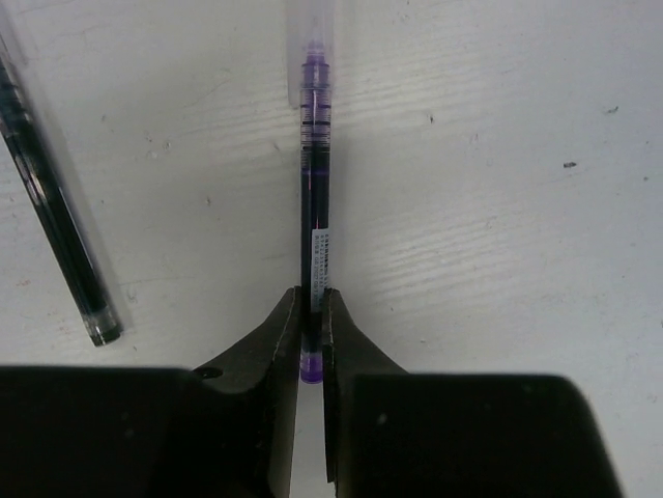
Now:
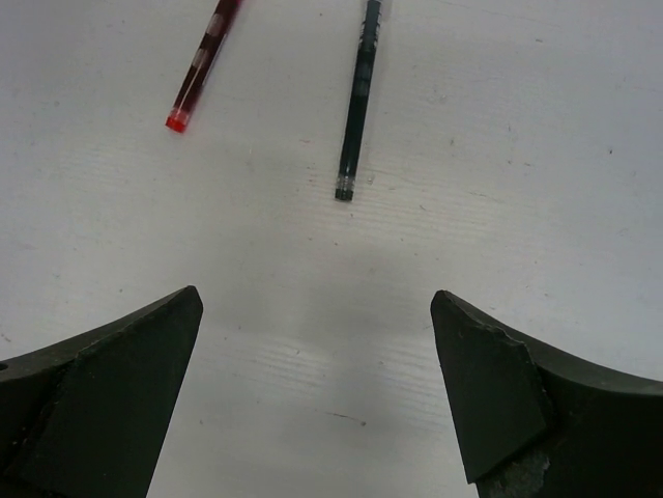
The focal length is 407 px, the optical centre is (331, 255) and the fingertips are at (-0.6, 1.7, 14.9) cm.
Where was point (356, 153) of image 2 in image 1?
[87, 278]
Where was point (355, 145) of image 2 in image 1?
[78, 269]
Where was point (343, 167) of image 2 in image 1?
[81, 305]
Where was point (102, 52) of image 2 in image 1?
out of view
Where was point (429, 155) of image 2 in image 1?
[189, 232]
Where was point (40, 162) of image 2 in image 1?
out of view
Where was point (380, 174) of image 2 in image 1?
[141, 284]
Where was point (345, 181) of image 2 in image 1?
[94, 322]
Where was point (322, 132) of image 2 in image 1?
[37, 263]
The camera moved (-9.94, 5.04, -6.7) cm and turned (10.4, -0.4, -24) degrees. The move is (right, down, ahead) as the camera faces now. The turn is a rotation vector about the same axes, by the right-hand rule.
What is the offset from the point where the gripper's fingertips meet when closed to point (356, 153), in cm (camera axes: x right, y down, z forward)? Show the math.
Match in image 1: (87, 278)
Lens distortion: small
With the camera's turn undone = (87, 278) rotated by (-10.4, 0.4, 24) degrees = (86, 249)
Shift in x = 86 - 356 = -270 px
Pixels from centre = 86 - 331 = -245 px
Depth = (focal length * move right - pixels from centre * move ahead) / shift = (407 * (-9.94) - (-245) * (-6.7)) / (-270) = (-4045.58 - 1641.5) / (-270) = -5687.08 / (-270) = 21.1 cm
Right of the camera = (x - centre x) * depth / focal length = (356 - 331) * 21.1 / 407 = 1.3 cm
Down from the camera = (y - centre y) * depth / focal length = (153 - 255) * 21.1 / 407 = -5.3 cm
Offset = (right, down, depth) - fingertips = (1.3, -5.3, 21.1) - (-0.6, 1.7, 14.9) = (1.9, -7.0, 6.2) cm
Between the fingers? no
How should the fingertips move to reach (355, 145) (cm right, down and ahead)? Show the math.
Match in image 1: (78, 269)
Lens distortion: small
With the camera's turn undone = (78, 269) rotated by (-10.4, 0.4, 24) degrees = (83, 237)
Shift in x = 83 - 355 = -272 px
Pixels from centre = 83 - 331 = -248 px
Depth = (focal length * move right - pixels from centre * move ahead) / shift = (407 * (-9.94) - (-248) * (-6.7)) / (-272) = (-4045.58 - 1661.6) / (-272) = -5707.18 / (-272) = 21.0 cm
Right of the camera = (x - centre x) * depth / focal length = (355 - 331) * 21.0 / 407 = 1.2 cm
Down from the camera = (y - centre y) * depth / focal length = (145 - 255) * 21.0 / 407 = -5.7 cm
Offset = (right, down, depth) - fingertips = (1.2, -5.7, 21.0) - (-0.6, 1.7, 14.9) = (1.8, -7.4, 6.1) cm
Between the fingers? no
